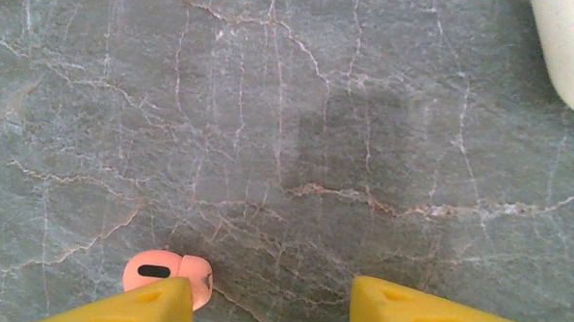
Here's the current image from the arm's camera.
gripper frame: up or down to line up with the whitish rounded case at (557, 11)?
up
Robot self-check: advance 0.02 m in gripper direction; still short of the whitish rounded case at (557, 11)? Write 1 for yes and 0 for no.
0
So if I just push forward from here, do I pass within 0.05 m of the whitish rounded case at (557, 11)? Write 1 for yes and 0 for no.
0
